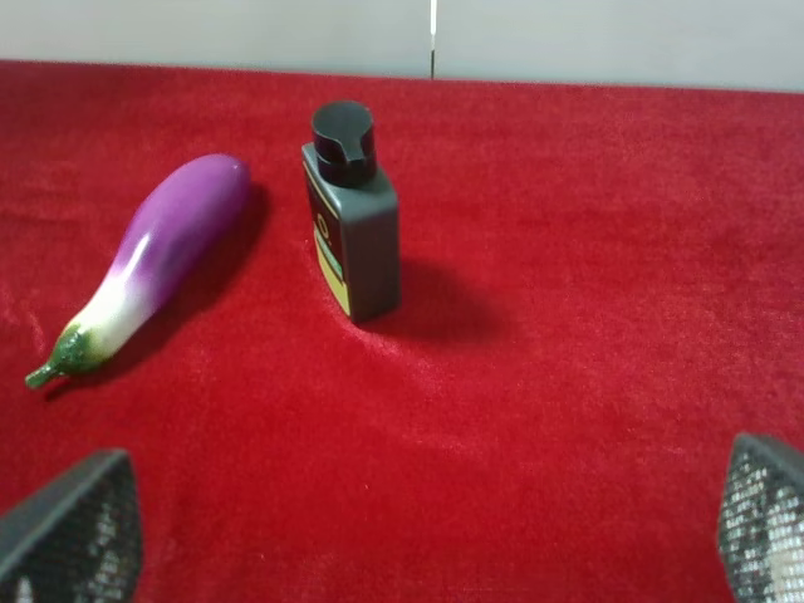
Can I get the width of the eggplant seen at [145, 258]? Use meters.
roughly 0.039 m

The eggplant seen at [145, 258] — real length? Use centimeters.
17.8 cm, roughly.

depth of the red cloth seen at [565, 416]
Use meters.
0.415 m from the camera.

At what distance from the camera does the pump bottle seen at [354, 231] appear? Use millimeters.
386 mm from the camera.

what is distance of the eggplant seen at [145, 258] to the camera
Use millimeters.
Roughly 443 mm.

